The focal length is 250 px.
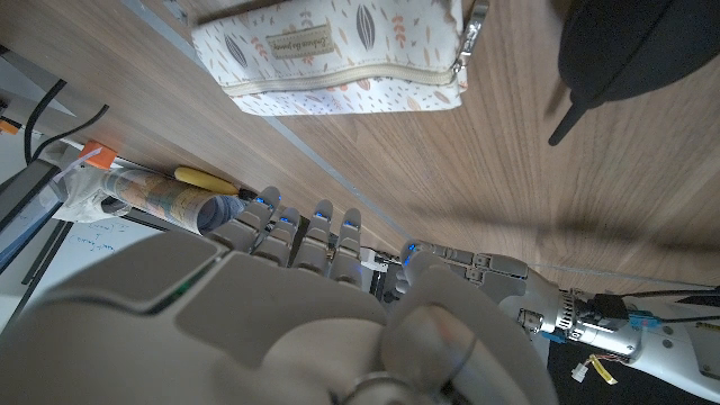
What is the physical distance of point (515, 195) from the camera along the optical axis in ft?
0.963

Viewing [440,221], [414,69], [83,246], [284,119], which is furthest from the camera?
[83,246]

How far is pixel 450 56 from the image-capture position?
0.466 feet

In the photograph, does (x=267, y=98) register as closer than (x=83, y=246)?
Yes

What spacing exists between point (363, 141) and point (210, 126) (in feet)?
0.716

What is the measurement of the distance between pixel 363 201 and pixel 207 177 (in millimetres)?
466

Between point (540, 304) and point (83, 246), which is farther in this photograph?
point (83, 246)

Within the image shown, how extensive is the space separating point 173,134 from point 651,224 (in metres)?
0.639

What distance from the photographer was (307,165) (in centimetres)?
37.2

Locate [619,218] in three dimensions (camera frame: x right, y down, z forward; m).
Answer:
(0.297, 0.011, 0.280)

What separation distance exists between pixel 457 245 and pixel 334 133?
0.395 metres

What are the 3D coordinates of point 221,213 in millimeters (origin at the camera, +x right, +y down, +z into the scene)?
(-403, 13, 749)

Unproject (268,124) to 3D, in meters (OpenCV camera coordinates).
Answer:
(-0.103, -0.092, 0.296)

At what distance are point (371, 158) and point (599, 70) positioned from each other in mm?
213

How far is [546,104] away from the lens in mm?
174

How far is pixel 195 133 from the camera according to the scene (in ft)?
1.224

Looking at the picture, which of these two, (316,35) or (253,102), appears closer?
(316,35)

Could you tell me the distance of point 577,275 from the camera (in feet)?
1.654

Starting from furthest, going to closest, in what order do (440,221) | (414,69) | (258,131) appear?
(440,221) → (258,131) → (414,69)

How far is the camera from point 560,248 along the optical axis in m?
0.402

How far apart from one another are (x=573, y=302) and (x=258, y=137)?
45.8 centimetres

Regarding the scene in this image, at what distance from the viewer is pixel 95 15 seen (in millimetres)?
210

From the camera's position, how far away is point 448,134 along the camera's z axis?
230 mm
